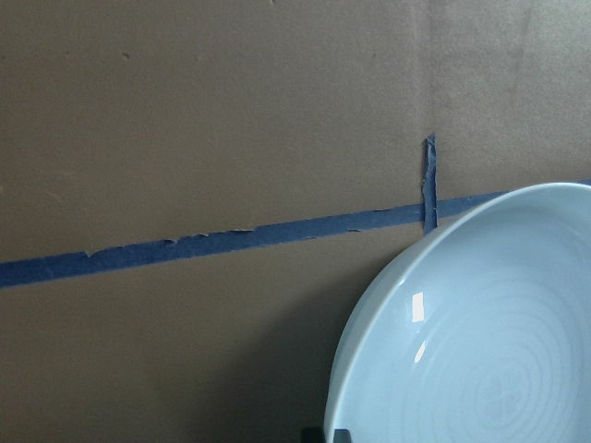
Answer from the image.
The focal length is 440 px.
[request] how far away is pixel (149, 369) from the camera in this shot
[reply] 181 millimetres
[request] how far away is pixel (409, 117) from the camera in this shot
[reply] 216 millimetres
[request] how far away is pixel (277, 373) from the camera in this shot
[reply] 202 millimetres
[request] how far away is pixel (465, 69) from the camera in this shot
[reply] 225 millimetres
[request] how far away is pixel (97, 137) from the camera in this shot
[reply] 167 millimetres
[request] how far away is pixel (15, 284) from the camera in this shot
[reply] 162 millimetres
